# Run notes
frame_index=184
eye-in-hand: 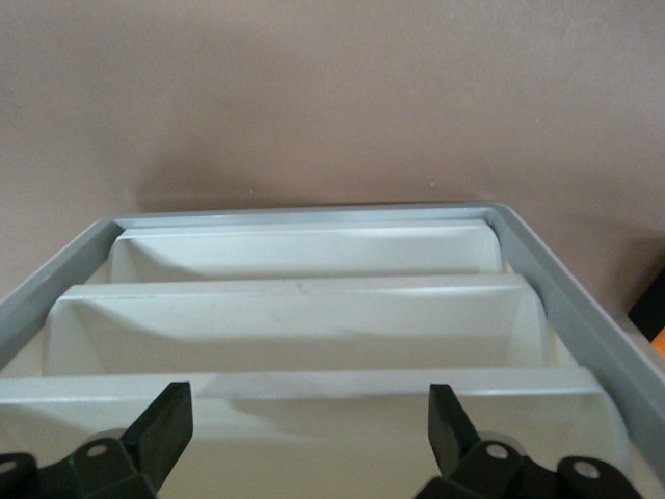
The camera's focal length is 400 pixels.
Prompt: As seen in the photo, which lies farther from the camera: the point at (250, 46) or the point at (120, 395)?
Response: the point at (250, 46)

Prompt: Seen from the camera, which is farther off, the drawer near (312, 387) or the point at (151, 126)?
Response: the point at (151, 126)

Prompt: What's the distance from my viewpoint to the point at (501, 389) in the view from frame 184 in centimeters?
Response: 15.0 cm

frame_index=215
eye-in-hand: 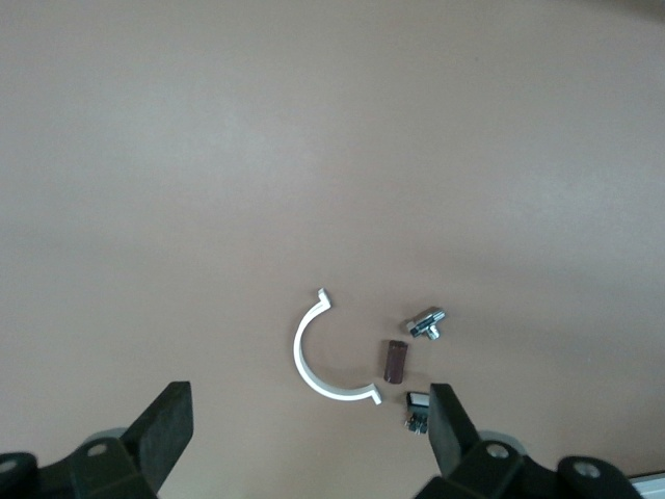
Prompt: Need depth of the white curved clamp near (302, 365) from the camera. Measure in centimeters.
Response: 62.4 cm

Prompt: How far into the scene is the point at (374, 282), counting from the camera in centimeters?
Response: 62.0 cm

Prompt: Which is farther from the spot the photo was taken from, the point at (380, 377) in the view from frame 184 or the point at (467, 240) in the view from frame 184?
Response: the point at (467, 240) in the view from frame 184

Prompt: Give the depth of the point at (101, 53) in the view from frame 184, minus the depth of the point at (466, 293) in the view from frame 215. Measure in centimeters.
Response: -37.7 cm

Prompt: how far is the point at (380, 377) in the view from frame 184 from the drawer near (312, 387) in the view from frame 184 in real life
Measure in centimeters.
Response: 2.6 cm

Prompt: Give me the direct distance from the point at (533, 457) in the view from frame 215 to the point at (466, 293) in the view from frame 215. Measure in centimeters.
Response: 30.1 cm

